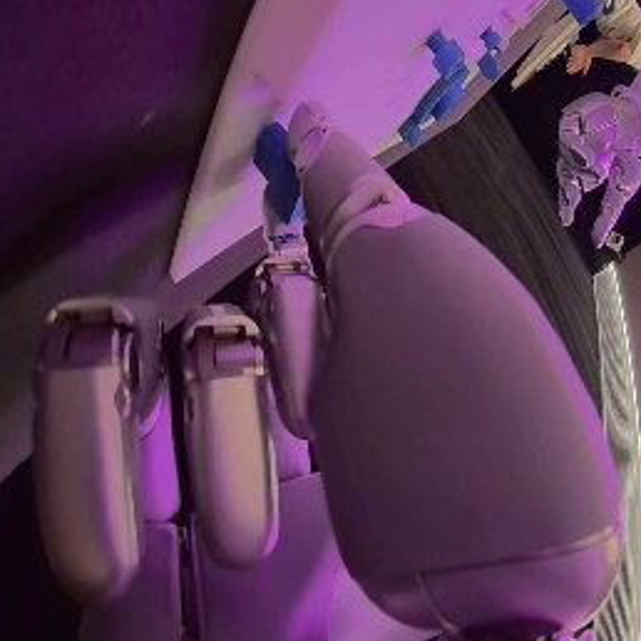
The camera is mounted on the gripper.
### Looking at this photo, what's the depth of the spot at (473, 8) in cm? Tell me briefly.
About 12.2 centimeters.

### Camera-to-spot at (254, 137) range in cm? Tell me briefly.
Estimated at 11.6 centimeters.

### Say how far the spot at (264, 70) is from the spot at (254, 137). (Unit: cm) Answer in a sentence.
They're about 3.5 centimeters apart.

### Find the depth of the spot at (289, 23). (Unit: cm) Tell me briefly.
Estimated at 7.0 centimeters.

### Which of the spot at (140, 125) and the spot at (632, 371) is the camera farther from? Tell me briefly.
Farther: the spot at (632, 371)

